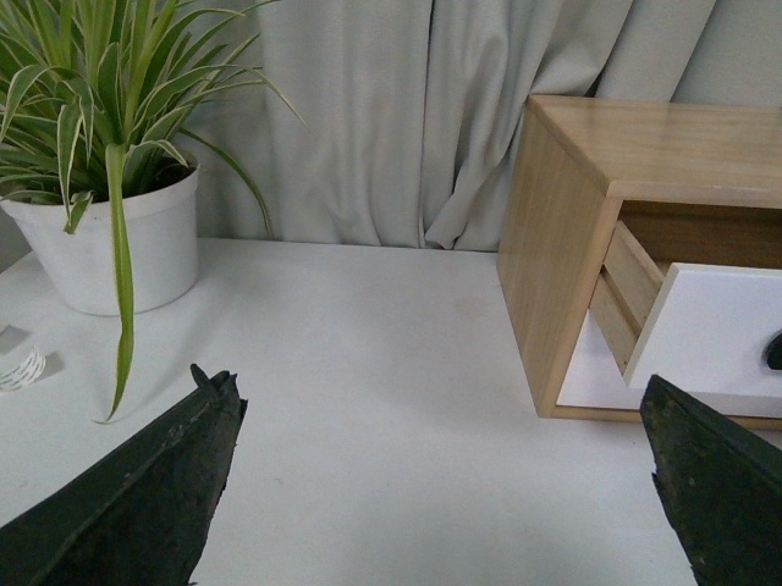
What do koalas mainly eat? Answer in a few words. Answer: Eucalyptus leaves
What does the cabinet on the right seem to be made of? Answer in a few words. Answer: Light brown wood
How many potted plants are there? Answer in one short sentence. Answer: There is one potted plant.
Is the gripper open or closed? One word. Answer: Open
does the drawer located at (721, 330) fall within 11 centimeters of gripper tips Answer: no
